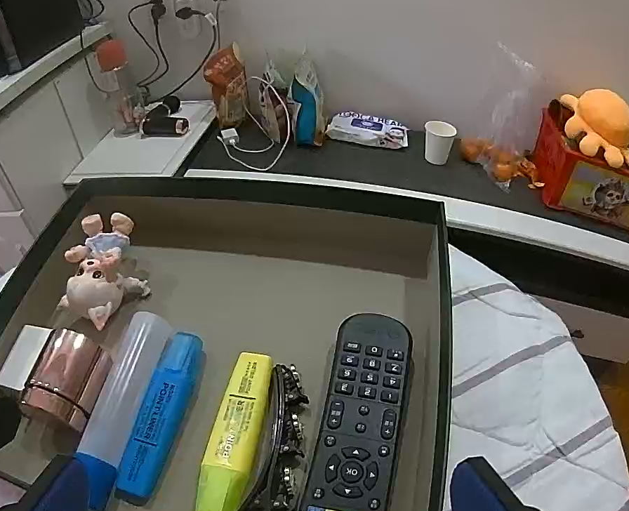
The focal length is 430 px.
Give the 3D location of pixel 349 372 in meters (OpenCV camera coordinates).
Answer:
(0.020, 0.064, 0.234)

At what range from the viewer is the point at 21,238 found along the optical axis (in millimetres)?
856

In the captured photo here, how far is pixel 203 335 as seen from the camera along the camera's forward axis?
273 millimetres

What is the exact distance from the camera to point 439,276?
256mm

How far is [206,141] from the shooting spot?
105.2cm

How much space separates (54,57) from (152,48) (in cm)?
29.1

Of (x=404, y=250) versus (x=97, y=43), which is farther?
(x=97, y=43)

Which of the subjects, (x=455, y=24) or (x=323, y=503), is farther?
(x=455, y=24)

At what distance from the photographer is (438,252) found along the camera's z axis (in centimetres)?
27.5

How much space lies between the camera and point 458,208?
87.4 centimetres

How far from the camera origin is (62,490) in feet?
0.255

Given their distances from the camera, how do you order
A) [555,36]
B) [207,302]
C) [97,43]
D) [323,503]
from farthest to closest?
[97,43]
[555,36]
[207,302]
[323,503]

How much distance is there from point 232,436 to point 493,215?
80.2 cm

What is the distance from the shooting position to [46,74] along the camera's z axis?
81.0cm

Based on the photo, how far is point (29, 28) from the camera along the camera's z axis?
0.740m

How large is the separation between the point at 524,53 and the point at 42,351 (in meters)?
1.080

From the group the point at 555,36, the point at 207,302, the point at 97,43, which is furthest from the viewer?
the point at 97,43

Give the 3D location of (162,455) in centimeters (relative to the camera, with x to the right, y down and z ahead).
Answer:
(-8.2, 10.7, 20.6)

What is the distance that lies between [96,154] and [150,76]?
28.6cm

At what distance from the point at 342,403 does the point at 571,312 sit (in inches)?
35.79

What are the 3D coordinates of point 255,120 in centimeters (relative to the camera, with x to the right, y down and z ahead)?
(-14.3, -35.5, 108.4)

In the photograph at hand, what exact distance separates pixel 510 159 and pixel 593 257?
308mm
